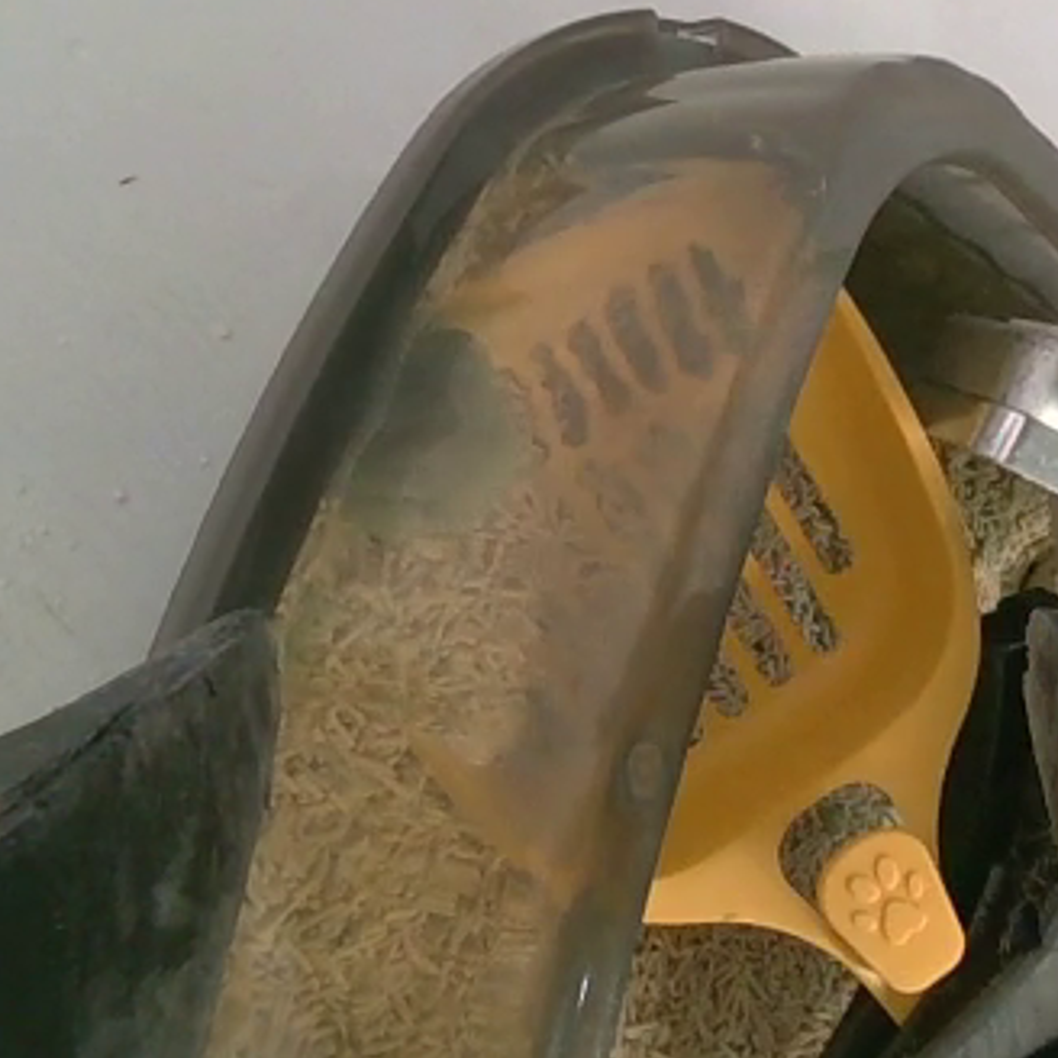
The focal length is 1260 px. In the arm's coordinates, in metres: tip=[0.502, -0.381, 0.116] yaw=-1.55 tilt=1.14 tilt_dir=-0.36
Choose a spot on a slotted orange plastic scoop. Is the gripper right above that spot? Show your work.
Slotted orange plastic scoop: at (808, 804)
Spot straight below the gripper: (652, 642)
Offset right in the picture ≈ 0.063 m
Offset up in the picture ≈ -0.027 m
Picture right, in the arm's axes = (cos(yaw), sin(yaw)) = (cos(-1.55), sin(-1.55)) = (0.021, -1.000)
Picture up, in the arm's axes = (-sin(yaw), cos(yaw)) = (1.000, 0.021)
Move = offset right * picture right + offset up * picture up = 0.063 * (0.021, -1.000) + (-0.027) * (1.000, 0.021) = (-0.026, -0.064) m
Goal = tip + move = (0.502, -0.381) + (-0.026, -0.064) = (0.476, -0.445) m
Length of the move = sqrt((-0.026)^2 + (-0.064)^2) = 0.069 m
Lined up (within 0.02 m)? 0.069 >= 0.02, so no
